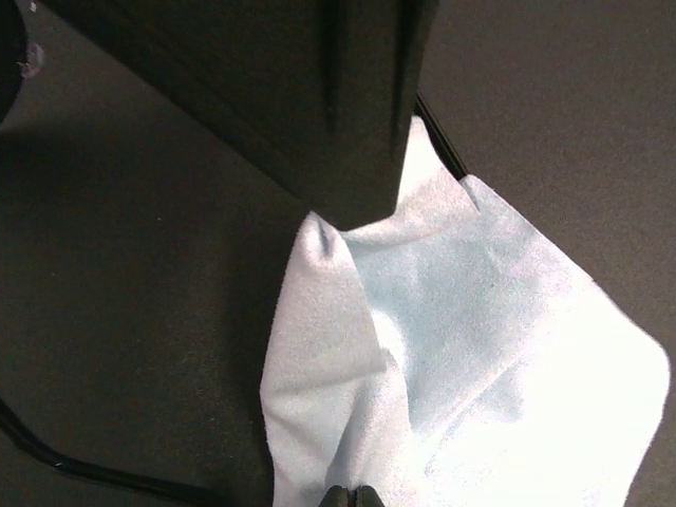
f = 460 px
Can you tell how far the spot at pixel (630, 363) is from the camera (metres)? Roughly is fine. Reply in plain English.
I'd say 0.12m.
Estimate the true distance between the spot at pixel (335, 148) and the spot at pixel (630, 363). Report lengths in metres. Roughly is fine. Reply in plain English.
I'd say 0.11m.
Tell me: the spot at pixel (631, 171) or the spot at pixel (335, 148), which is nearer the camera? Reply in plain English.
The spot at pixel (335, 148) sits closer.
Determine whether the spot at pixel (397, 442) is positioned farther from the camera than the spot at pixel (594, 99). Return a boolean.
False
